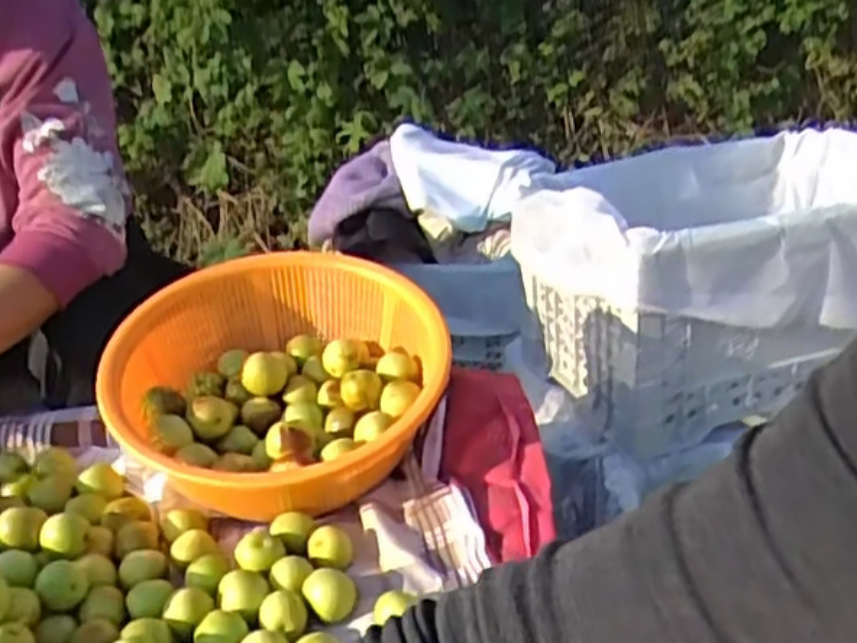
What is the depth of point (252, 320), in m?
0.668
